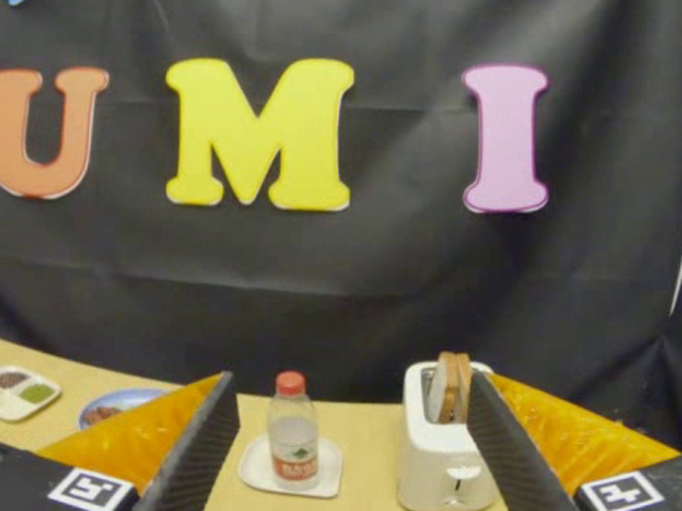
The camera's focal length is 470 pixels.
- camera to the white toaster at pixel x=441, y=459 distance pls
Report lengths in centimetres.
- About 46.3 cm.
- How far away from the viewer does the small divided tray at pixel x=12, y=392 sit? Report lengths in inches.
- About 25.6 in.
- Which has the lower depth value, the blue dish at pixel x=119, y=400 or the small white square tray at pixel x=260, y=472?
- The small white square tray.
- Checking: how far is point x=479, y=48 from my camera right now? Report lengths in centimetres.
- About 76.8 cm.
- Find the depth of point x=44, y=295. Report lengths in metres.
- About 0.888 m.
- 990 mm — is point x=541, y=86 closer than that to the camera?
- Yes.
